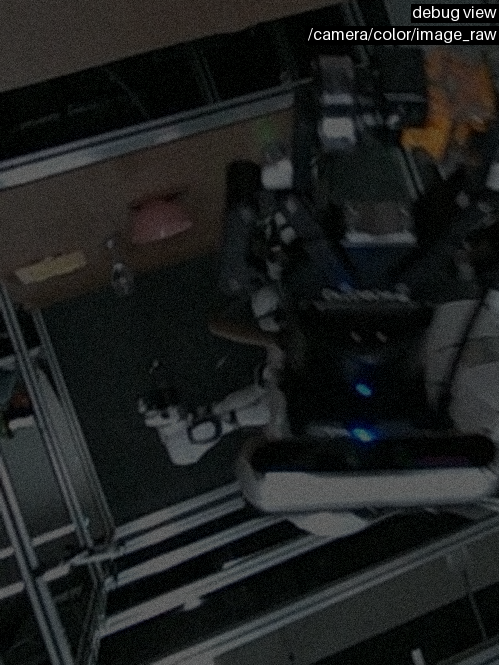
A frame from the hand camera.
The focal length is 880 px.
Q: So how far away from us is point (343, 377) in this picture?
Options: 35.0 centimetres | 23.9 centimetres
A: 35.0 centimetres
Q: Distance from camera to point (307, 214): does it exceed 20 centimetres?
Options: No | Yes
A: Yes
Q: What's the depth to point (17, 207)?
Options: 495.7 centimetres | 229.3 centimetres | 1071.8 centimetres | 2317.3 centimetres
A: 229.3 centimetres
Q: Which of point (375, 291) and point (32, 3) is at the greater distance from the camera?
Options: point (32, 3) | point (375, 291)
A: point (32, 3)
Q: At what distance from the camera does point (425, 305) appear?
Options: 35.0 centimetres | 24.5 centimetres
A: 35.0 centimetres
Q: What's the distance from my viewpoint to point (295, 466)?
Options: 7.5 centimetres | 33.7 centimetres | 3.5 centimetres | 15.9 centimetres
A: 33.7 centimetres
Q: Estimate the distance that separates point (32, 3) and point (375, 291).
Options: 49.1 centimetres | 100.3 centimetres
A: 100.3 centimetres
